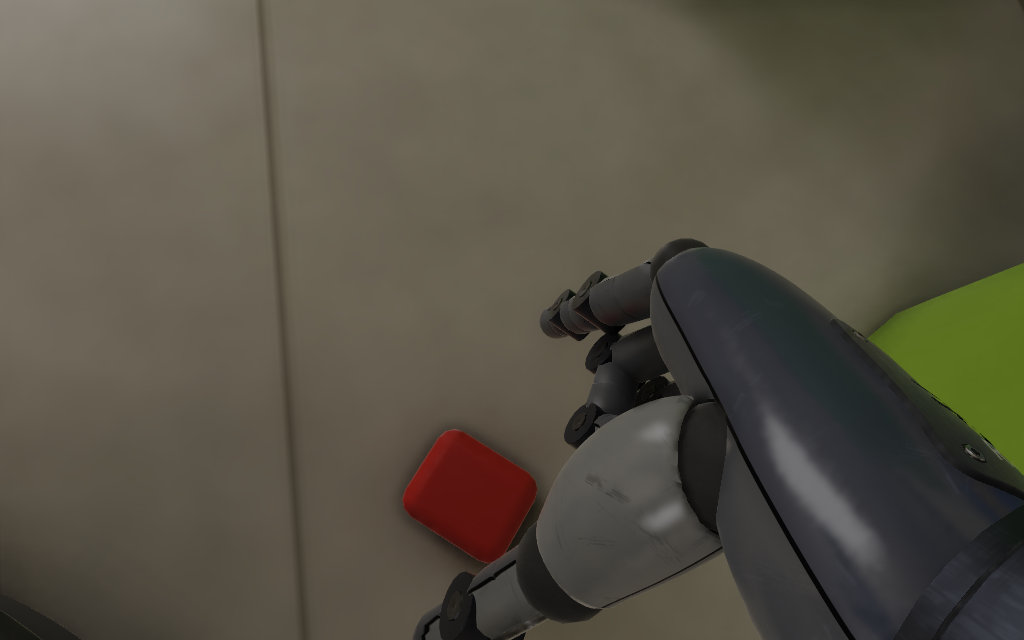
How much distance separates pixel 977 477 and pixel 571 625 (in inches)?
10.47

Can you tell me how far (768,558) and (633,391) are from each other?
0.335ft

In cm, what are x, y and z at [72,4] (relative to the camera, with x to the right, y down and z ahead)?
(-29.0, -20.8, 37.1)

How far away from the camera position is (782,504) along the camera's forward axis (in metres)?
0.08

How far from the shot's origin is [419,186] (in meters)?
0.36

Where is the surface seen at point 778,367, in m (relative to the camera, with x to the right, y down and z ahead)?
(0.043, 0.008, 0.090)

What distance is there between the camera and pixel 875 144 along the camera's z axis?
40.7 cm

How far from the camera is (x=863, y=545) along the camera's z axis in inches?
2.63

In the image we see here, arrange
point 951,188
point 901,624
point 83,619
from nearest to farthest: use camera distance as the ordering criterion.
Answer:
1. point 901,624
2. point 83,619
3. point 951,188

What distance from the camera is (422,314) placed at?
13.23 inches

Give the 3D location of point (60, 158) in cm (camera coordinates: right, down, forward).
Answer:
(-27.3, -9.8, 34.0)

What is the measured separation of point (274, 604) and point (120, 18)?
38.0 centimetres

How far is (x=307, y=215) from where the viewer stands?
34.6 centimetres

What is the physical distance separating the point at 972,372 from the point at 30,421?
466 millimetres

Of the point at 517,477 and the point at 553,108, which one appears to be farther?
the point at 553,108

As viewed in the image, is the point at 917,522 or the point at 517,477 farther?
the point at 517,477

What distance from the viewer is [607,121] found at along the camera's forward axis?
1.276 ft

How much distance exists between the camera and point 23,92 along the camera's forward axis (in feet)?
1.15

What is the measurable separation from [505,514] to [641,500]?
198mm

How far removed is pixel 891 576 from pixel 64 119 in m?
0.45

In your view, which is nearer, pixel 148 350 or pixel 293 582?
pixel 293 582

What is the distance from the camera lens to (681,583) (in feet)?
1.01

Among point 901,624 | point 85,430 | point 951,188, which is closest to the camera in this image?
point 901,624
